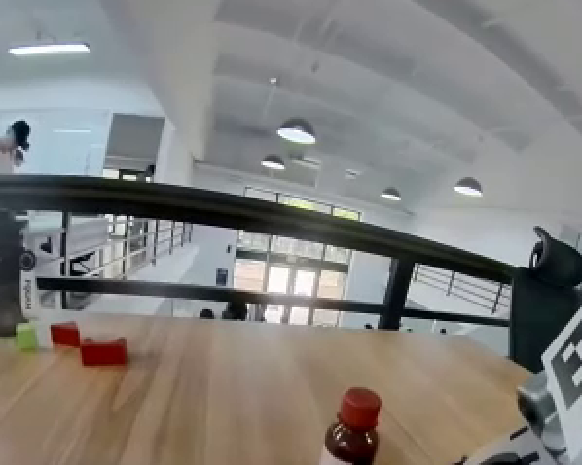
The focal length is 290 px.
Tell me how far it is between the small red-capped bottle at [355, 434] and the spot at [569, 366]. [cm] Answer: Approx. 15.6 cm
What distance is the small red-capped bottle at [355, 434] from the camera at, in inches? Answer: Approx. 7.0 in
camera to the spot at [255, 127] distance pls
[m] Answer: Approx. 6.693 m
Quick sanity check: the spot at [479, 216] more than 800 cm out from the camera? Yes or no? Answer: No
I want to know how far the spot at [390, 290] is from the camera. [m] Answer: Approx. 0.856 m
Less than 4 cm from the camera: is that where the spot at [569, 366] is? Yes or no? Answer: No
